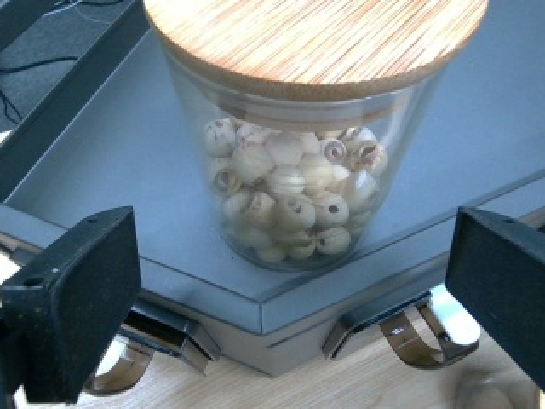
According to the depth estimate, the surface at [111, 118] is 17 cm from the camera.
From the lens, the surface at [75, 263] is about 7 cm away.
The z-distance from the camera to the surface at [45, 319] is 6 cm.
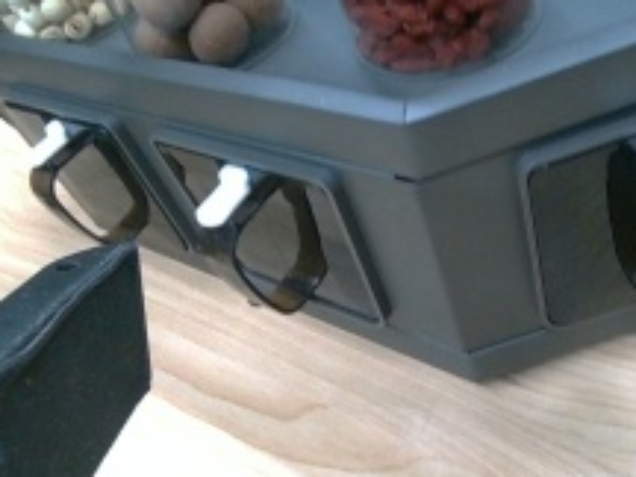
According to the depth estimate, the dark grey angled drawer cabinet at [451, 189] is 17 cm from the camera.
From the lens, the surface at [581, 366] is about 25 cm away.
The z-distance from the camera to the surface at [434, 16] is 18 cm.
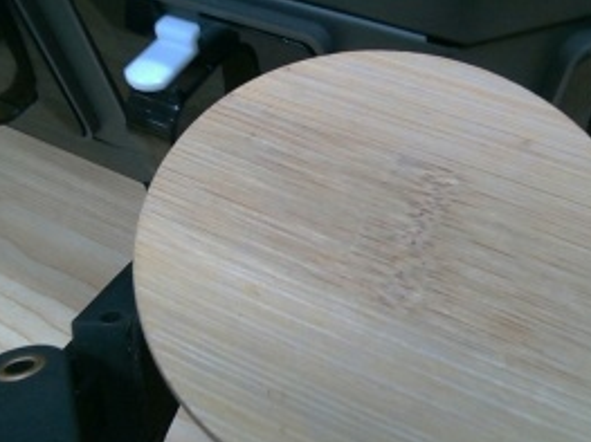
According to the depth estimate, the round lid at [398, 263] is 7 cm from the camera.
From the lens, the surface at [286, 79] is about 8 cm away.
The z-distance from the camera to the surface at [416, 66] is 8 cm.
